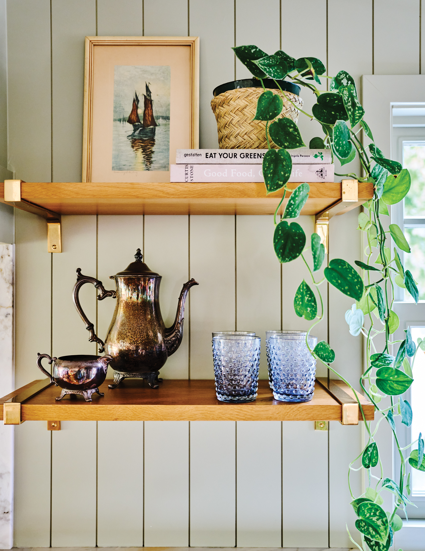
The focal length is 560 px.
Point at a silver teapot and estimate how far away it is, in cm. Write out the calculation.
Location: (135, 322)
Edges: (137, 248), (152, 387)
Apparent size = √((152 - 137)² + (387 - 248)²) = 140 px
Actual size ≈ 23.5 cm
Depth = focal length × actual size / apparent size = 560 × 23.5 / 140 = 94.0 cm
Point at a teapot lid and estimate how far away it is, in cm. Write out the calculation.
Location: (137, 267)
Edges: (112, 276), (159, 274)
Apparent size = √((159 - 112)² + (276 - 274)²) = 47 px
Actual size ≈ 7.9 cm
Depth = focal length × actual size / apparent size = 560 × 7.9 / 47 = 94.1 cm
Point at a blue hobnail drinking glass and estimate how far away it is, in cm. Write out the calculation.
Location: (292, 366)
Edges: (289, 333), (295, 401)
Apparent size = √((295 - 289)² + (401 - 333)²) = 68 px
Actual size ≈ 10.8 cm
Depth = focal length × actual size / apparent size = 560 × 10.8 / 68 = 88.9 cm
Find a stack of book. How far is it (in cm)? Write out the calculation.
Location: (247, 165)
Edges: (170, 167), (333, 165)
Apparent size = √((333 - 170)² + (167 - 165)²) = 163 px
Actual size ≈ 25.2 cm
Depth = focal length × actual size / apparent size = 560 × 25.2 / 163 = 86.6 cm
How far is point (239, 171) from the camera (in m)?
0.866
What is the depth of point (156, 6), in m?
1.044
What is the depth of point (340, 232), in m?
1.054
